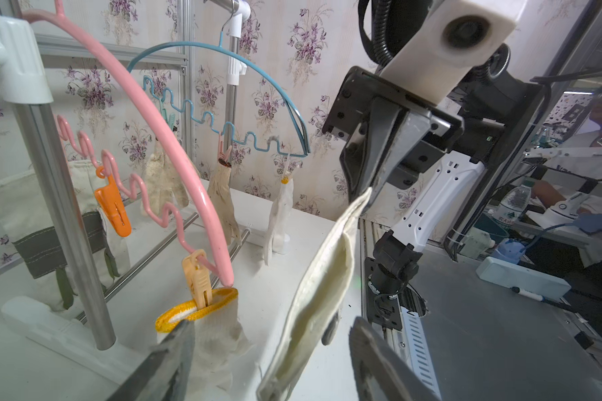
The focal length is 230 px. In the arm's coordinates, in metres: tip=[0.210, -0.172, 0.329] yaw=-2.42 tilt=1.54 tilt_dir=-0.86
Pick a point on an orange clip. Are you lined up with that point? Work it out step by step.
Orange clip: at (107, 195)
Going straight down, the gripper lands at: (265, 364)
Error right in the picture ≈ -0.173 m
Error up in the picture ≈ 0.159 m
Picture right, in the arm's axes = (cos(yaw), sin(yaw)) = (cos(-2.42), sin(-2.42)) = (-0.751, -0.661)
Picture up, in the arm's axes = (-sin(yaw), cos(yaw)) = (0.661, -0.751)
Move = error right * picture right + error up * picture up = -0.173 * (-0.751, -0.661) + 0.159 * (0.661, -0.751) = (0.235, -0.005) m
Target = tip + move = (0.210, -0.172) + (0.235, -0.005) = (0.445, -0.177) m
Length of the move = sqrt(0.235^2 + (-0.005)^2) = 0.235 m
Lined up (within 0.02 m)? 0.235 >= 0.02, so no
